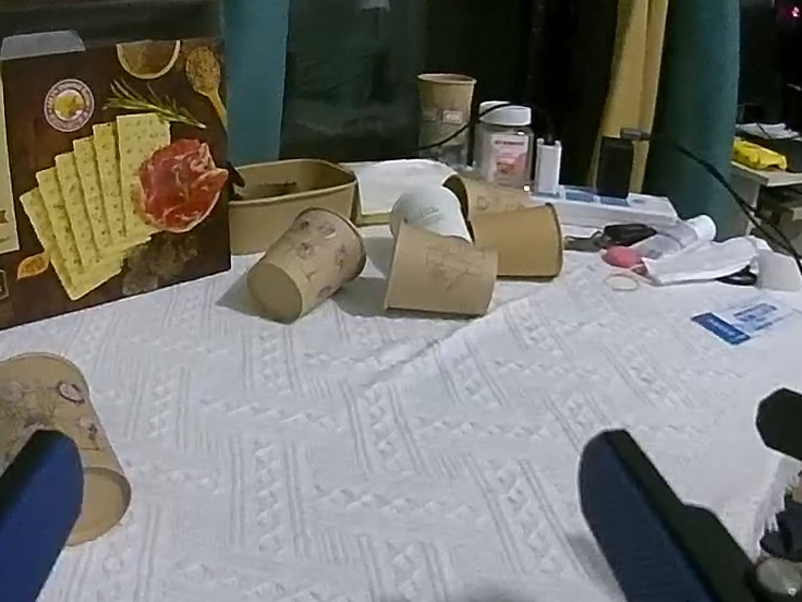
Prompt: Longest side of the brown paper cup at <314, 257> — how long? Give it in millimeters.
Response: approx. 103 mm

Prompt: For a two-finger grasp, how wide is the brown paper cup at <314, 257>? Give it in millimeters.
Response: approx. 61 mm

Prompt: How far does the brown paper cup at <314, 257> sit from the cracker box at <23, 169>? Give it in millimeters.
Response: approx. 236 mm

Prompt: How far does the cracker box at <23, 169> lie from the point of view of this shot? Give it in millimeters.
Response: approx. 468 mm

